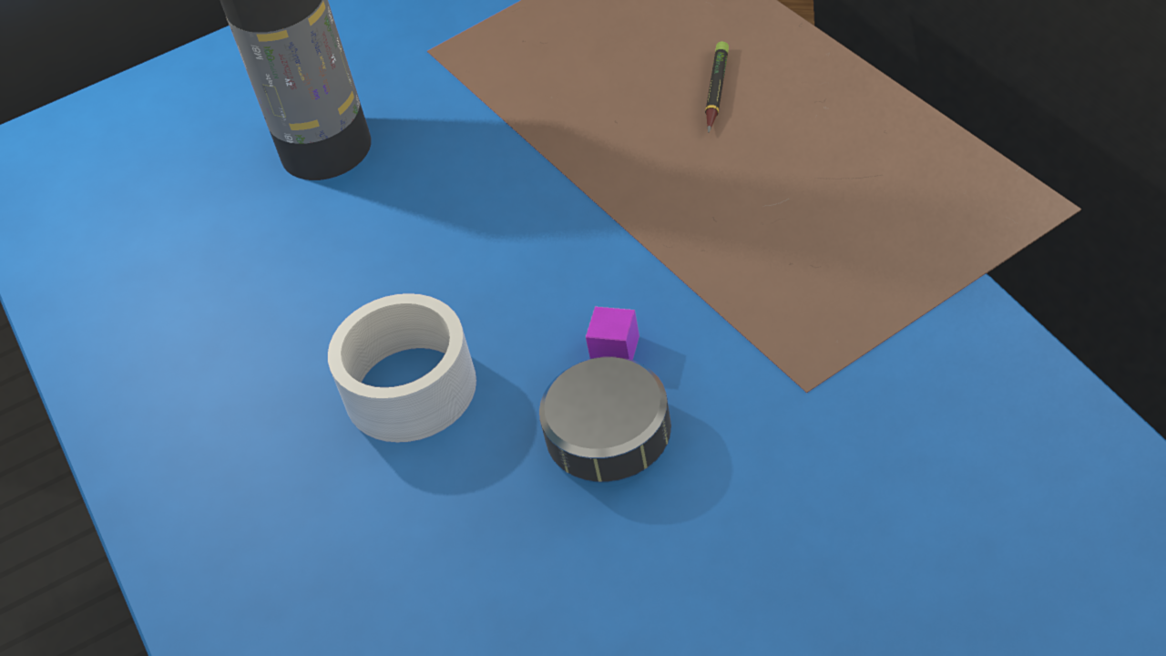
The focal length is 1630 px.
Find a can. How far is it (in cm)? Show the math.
Pixel: (605, 419)
Opposite edges: (543, 429), (668, 409)
Apparent span = √((668 − 543)² + (429 − 409)²) = 127 px
Physical span ≈ 8.2 cm
Depth = focal length × physical span / apparent span = 1630 × 8.2 / 127 = 105.2 cm
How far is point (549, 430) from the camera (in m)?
1.06
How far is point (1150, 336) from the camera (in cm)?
152.2
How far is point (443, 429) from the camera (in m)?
1.12
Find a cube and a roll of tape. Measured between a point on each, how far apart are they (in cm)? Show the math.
Cube: at (612, 333), depth ≈ 112.0 cm
Roll of tape: at (391, 336), depth ≈ 116.3 cm
Gap across the image ≈ 15.7 cm
Depth gap = 116.3 − 112.0 = 4.3 cm
Total distance = √(gap across the image² + depth gap²) = √(15.7² + 4.3²) = 16.3 cm
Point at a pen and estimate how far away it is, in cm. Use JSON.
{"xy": [716, 83], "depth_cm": 130.4}
